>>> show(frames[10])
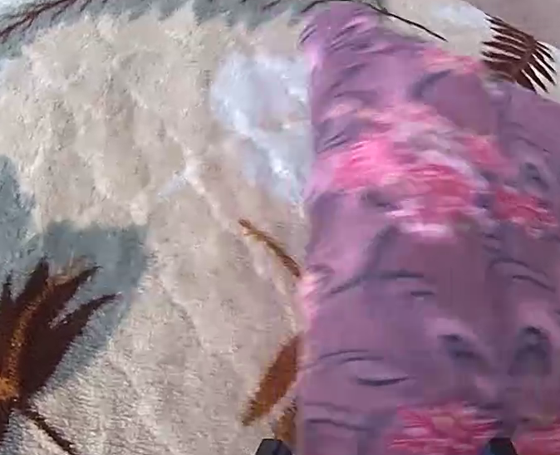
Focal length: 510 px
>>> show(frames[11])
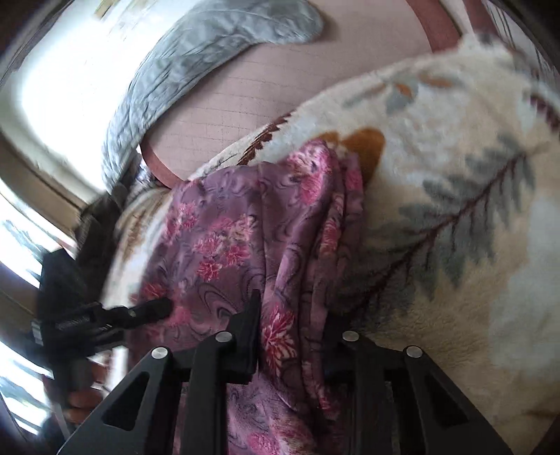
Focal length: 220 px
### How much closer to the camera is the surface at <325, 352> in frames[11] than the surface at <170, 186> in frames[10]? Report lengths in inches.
4

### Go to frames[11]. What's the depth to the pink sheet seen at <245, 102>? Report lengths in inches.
12

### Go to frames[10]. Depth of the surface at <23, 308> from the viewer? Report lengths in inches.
5

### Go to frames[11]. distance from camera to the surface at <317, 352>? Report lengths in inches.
3

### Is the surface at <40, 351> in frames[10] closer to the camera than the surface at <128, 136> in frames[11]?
Yes

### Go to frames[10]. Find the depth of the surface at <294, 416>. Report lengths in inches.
6

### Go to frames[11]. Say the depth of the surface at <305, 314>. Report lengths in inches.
4

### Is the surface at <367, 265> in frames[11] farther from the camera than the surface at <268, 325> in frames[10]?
No

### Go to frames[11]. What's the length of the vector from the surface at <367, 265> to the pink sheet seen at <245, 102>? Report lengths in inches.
13

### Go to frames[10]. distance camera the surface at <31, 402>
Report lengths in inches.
5

